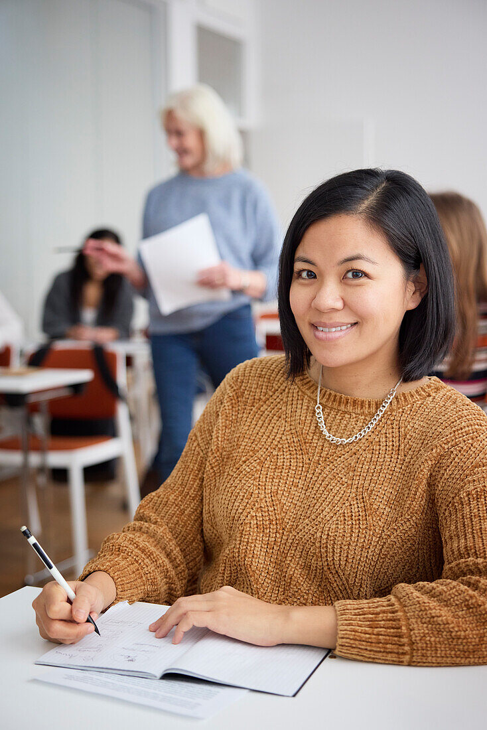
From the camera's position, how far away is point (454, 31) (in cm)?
584

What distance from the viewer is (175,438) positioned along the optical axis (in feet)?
8.23

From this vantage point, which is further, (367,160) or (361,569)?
(367,160)

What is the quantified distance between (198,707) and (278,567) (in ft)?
1.11

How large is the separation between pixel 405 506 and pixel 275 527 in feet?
0.61

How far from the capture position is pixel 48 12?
194 inches

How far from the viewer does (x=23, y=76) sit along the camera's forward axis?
4789 millimetres

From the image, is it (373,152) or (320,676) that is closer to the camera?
(320,676)

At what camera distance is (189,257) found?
2459 mm

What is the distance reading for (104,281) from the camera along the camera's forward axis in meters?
4.64

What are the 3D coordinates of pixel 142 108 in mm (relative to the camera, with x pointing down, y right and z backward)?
(-1984, -783, -5906)

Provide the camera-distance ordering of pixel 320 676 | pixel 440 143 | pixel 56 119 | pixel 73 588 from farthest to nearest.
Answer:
pixel 440 143 > pixel 56 119 > pixel 73 588 > pixel 320 676

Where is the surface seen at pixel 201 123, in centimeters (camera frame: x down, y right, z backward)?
(-79, -14, -250)

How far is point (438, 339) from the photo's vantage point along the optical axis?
1.10 m

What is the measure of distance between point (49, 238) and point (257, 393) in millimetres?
4194

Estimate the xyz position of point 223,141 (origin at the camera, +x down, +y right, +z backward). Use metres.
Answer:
(-0.74, -0.06, -2.52)

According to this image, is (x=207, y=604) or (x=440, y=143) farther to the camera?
(x=440, y=143)

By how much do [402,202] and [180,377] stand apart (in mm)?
1522

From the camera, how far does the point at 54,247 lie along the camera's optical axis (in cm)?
514

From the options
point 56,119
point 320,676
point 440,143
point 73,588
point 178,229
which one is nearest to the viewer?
point 320,676

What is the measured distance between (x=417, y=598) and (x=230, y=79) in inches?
261

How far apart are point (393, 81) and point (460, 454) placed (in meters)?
5.88

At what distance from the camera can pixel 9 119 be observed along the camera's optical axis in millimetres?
4730
